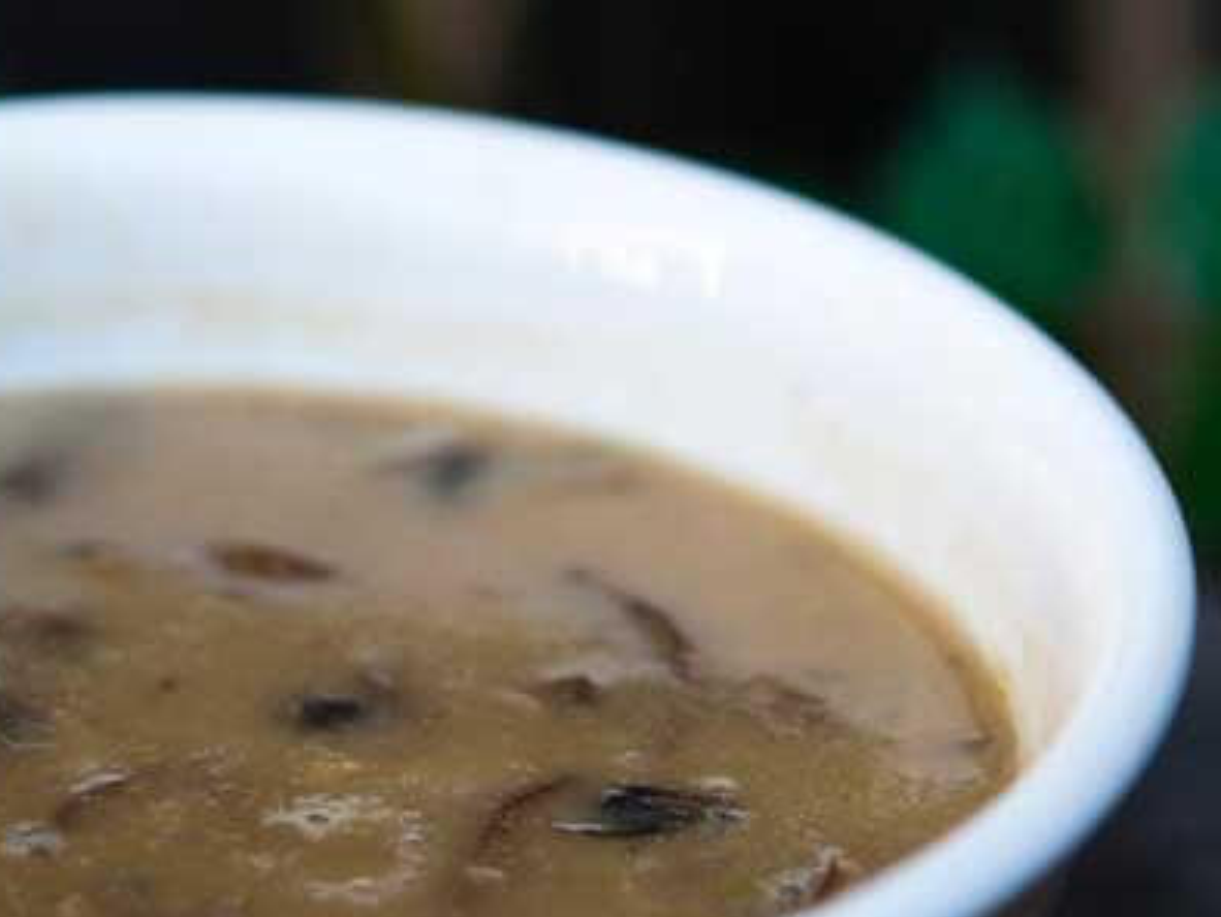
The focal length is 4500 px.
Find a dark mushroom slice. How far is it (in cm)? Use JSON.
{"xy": [652, 813], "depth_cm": 33.6}
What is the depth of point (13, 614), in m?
0.37
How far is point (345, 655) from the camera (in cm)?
36.1
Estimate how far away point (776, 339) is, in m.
0.38
